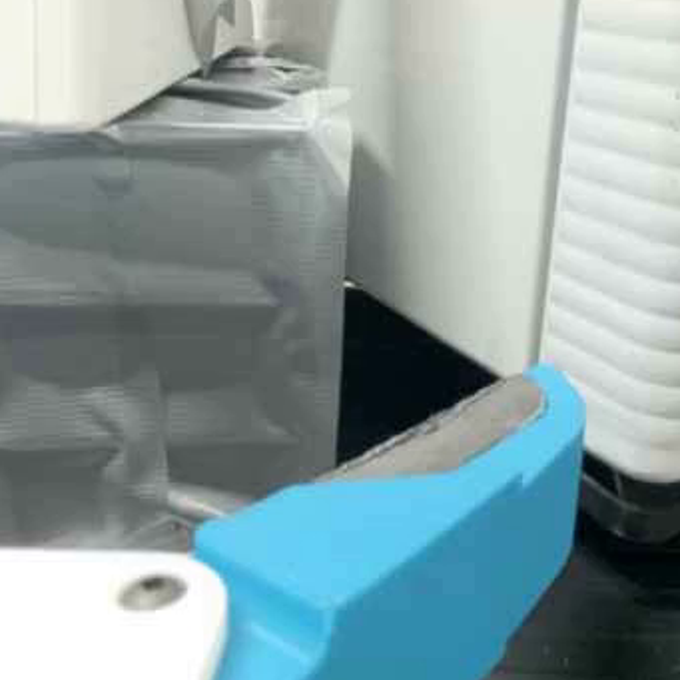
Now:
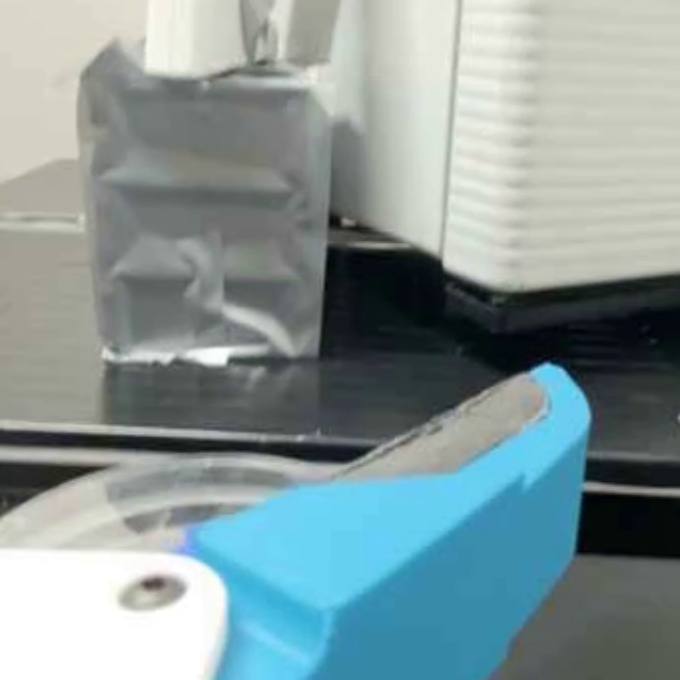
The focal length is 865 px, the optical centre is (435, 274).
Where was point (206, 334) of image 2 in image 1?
[141, 531]
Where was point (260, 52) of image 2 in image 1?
[221, 43]
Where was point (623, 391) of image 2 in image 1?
out of view
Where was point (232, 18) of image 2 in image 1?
[163, 4]
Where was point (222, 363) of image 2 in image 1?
hidden
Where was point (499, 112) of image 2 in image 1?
[660, 183]
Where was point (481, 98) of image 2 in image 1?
[620, 152]
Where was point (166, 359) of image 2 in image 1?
hidden
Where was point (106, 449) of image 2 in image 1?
out of view
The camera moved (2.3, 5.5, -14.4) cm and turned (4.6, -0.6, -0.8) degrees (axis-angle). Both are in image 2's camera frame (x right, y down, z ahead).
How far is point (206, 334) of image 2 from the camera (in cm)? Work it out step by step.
Match in image 1: (141, 531)
Lens distortion: small
Corrected for the turn = (141, 531) rotated by (-4.6, 0.6, 0.8) degrees = (139, 603)
Parallax in y = 603 - 334 = 269 px
Pixels from centre = 603 - 274 = 329 px
Depth = (focal length * move down - pixels from centre * move ahead) / parallax = (865 * 5.5 - 329 * (-14.4)) / 269 = (4757.5 - (-4737.6)) / 269 = 9495.1 / 269 = 35.3 cm
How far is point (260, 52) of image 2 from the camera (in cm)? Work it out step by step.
Match in image 1: (221, 43)
Lens distortion: small
Corrected for the turn = (221, 43) rotated by (-4.6, 0.6, 0.8) degrees = (237, 114)
Parallax in y = 114 - 52 = 62 px
Pixels from centre = 114 - 274 = -160 px
Depth = (focal length * move down - pixels from centre * move ahead) / parallax = (865 * 5.5 - (-160) * (-14.4)) / 62 = (4757.5 - 2304) / 62 = 2453.5 / 62 = 39.6 cm
